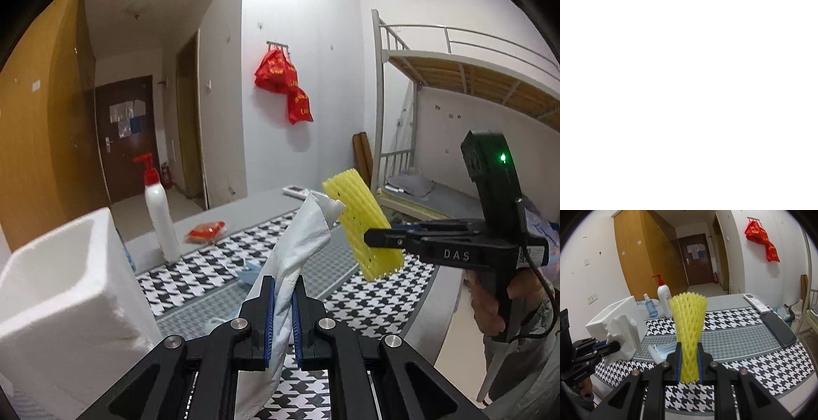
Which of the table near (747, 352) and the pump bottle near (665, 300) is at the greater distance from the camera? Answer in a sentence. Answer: The pump bottle, it's more distant.
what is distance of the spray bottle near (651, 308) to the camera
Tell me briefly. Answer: 47 centimetres, roughly.
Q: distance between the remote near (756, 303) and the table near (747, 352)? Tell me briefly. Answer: Somewhere around 26 centimetres.
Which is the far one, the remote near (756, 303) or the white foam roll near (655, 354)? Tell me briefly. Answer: The remote, I'd say.
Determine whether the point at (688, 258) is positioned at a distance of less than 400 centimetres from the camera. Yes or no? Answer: Yes.
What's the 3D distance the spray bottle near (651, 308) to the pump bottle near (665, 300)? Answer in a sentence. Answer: That's roughly 12 centimetres.
